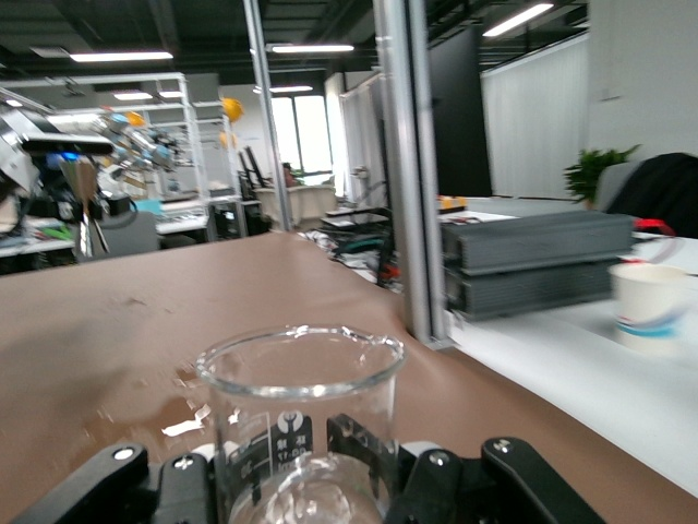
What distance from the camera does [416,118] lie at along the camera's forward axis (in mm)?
454

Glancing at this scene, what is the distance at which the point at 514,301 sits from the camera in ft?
1.955

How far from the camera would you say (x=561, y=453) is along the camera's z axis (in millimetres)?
308

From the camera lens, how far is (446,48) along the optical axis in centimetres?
81.9

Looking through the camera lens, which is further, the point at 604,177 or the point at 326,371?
the point at 604,177

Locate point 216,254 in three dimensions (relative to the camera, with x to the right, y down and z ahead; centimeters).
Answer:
(-41.7, -2.7, 130.3)

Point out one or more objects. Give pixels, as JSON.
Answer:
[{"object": "glass cup", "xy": [297, 407]}]

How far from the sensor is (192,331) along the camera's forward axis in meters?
0.659

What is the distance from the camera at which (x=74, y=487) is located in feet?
0.286

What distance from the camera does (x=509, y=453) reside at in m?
0.101

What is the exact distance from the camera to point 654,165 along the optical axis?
149.9 cm

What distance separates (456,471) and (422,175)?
39.2 centimetres

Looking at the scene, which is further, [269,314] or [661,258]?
[661,258]

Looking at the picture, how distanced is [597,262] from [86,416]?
2.196 feet

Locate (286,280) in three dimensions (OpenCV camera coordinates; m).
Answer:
(-0.140, 0.035, 0.910)

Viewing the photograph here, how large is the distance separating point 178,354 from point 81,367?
132mm

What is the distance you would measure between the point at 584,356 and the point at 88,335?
73.0cm

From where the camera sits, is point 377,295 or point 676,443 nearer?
point 676,443
